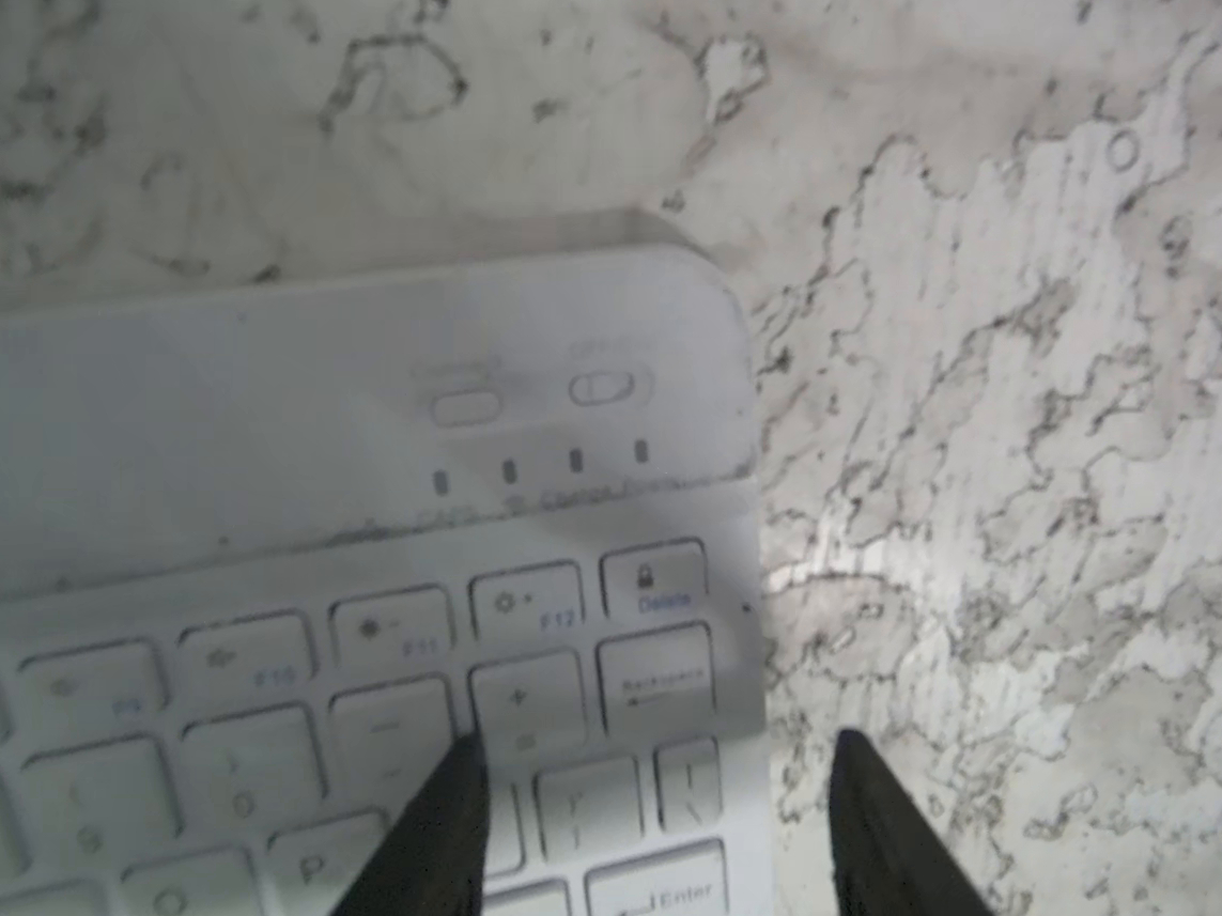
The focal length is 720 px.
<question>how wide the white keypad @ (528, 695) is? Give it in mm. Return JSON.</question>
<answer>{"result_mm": 13}</answer>
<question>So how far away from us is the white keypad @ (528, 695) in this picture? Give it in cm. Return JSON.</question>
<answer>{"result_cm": 8.9}</answer>
